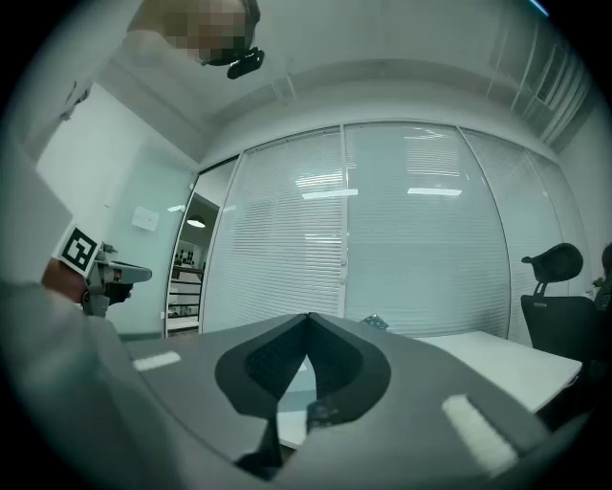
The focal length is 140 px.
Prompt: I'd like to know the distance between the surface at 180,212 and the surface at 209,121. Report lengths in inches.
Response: 60.8 inches

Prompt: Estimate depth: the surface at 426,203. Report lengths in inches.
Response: 26.9 inches

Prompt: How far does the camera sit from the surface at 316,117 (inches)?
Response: 45.0 inches

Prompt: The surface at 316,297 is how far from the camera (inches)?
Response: 29.6 inches

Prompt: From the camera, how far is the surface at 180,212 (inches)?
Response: 55.9 inches

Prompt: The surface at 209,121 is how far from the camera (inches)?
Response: 62.9 inches

